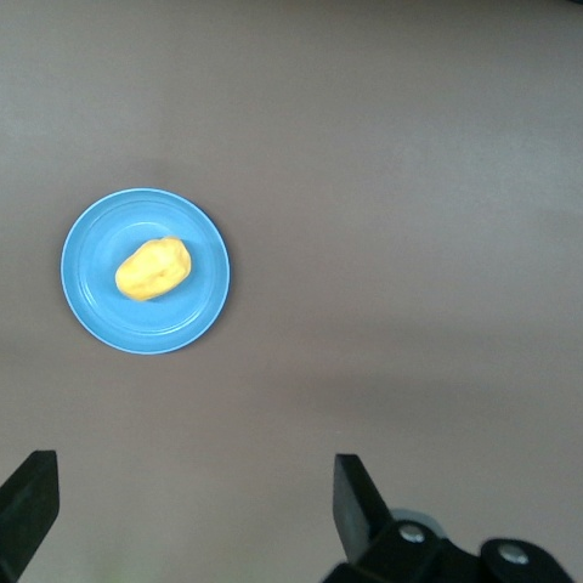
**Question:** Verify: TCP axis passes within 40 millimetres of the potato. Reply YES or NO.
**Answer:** NO

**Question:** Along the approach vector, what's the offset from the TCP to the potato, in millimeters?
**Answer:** 366

